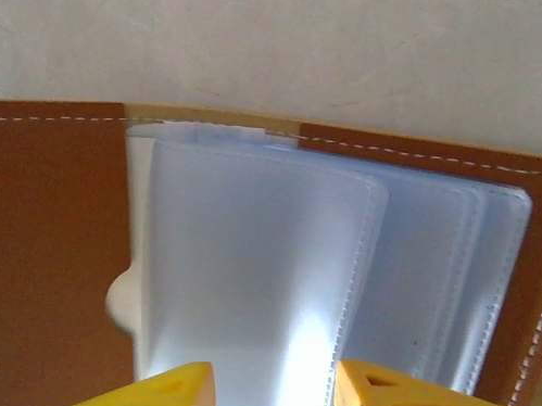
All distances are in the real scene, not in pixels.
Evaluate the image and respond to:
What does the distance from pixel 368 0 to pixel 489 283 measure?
61mm

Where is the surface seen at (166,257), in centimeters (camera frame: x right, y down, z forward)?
(-2.6, 1.4, 10.6)

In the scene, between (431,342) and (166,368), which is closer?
(431,342)

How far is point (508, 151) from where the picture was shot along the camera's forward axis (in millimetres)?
80

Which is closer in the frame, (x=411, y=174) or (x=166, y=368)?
(x=411, y=174)

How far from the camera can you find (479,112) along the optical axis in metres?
0.085

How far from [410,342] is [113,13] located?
0.343ft

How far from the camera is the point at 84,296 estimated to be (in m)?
0.110

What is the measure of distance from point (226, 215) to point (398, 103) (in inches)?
1.74

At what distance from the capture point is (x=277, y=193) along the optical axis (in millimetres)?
92

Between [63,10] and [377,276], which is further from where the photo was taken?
[63,10]

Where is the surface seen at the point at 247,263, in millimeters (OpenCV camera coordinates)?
(-6, 14, 99)

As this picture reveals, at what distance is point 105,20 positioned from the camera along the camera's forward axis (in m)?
0.108

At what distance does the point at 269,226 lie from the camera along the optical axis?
94mm

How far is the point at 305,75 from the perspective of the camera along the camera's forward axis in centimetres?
9.5

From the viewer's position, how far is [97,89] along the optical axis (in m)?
0.114

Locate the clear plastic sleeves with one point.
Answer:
[250, 288]

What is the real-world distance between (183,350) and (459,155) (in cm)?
8.2
